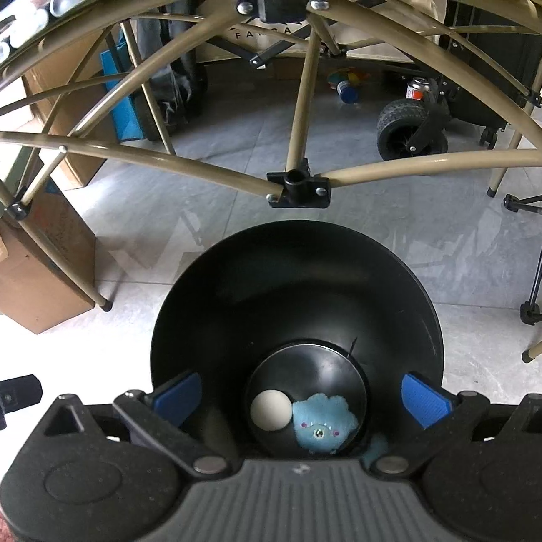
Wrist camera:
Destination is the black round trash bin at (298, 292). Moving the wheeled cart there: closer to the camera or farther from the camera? closer
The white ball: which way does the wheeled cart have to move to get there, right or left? left
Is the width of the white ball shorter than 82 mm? yes
